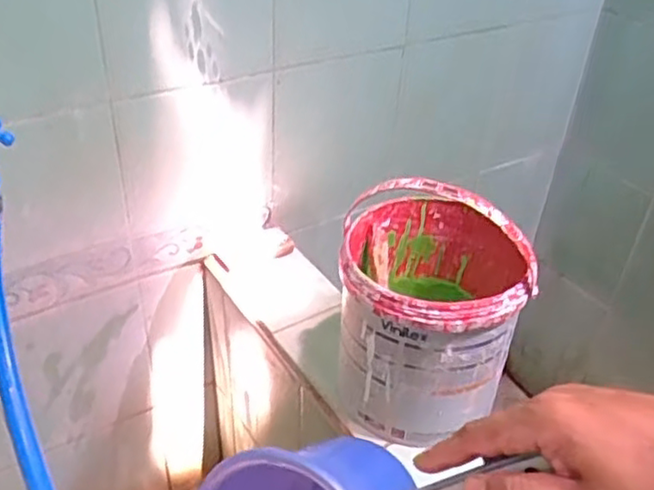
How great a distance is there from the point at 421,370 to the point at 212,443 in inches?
27.14

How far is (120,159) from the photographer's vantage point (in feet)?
2.688

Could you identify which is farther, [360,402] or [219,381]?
[219,381]

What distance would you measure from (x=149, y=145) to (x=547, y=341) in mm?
993

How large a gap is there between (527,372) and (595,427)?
127.7cm

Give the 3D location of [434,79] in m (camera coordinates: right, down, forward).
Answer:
(0.177, -0.273, 1.111)

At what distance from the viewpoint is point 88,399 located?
0.992 metres

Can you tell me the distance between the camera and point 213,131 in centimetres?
87.9

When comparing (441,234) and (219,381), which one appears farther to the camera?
(219,381)

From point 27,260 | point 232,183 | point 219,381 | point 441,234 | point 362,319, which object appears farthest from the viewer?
point 219,381

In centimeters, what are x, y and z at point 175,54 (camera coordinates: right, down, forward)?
(-18.1, -22.8, 80.5)

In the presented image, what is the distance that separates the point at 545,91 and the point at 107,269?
84.6 cm

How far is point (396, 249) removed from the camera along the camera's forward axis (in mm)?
759

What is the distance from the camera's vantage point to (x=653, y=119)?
1.453m

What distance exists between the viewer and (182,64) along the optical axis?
2.664 feet

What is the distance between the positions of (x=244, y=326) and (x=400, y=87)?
46.7 cm

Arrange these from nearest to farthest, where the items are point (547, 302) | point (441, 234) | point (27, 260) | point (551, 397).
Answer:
point (551, 397), point (441, 234), point (27, 260), point (547, 302)

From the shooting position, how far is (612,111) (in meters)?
1.371

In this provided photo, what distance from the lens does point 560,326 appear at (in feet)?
4.624

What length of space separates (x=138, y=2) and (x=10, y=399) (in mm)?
454

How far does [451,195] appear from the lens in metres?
0.561

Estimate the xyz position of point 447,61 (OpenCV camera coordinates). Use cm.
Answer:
(19.0, -29.2, 106.9)

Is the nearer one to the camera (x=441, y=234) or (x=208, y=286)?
(x=441, y=234)
